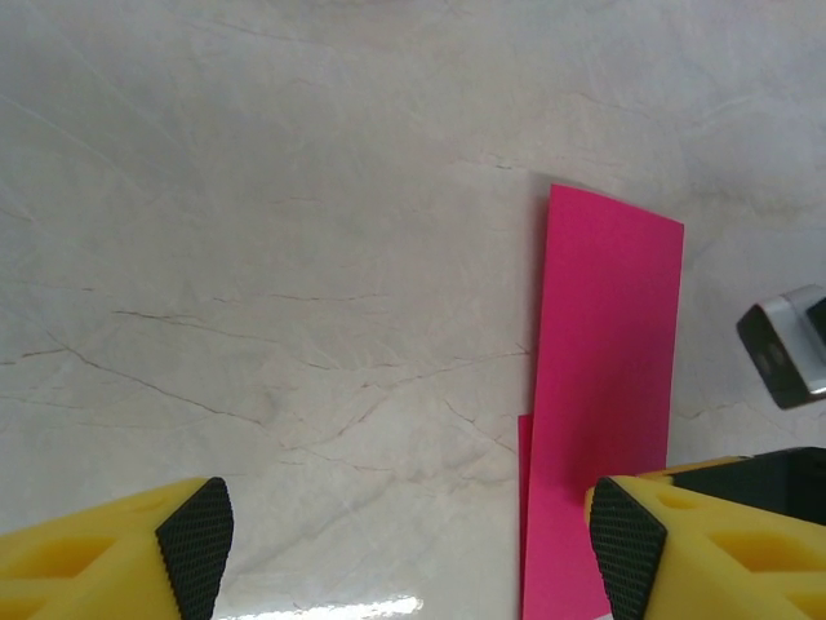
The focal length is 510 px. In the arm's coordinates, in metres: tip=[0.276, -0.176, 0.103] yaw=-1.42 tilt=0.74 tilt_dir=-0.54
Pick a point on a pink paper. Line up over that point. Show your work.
Pink paper: pixel (614, 255)
Spot straight below the gripper: (276, 441)
Error right in the picture: about 0.163 m
Error up in the picture: about 0.077 m
Picture right, in the arm's axes = (cos(yaw), sin(yaw)) = (cos(-1.42), sin(-1.42)) = (0.150, -0.989)
Picture up, in the arm's axes = (-sin(yaw), cos(yaw)) = (0.989, 0.150)
Move = error right * picture right + error up * picture up = 0.163 * (0.150, -0.989) + 0.077 * (0.989, 0.150) = (0.101, -0.150) m
Target = tip + move = (0.276, -0.176) + (0.101, -0.150) = (0.377, -0.326) m
Length of the move = sqrt(0.101^2 + (-0.150)^2) = 0.181 m
Lined up to begin with (within 0.02 m)? 0.181 >= 0.02, so no
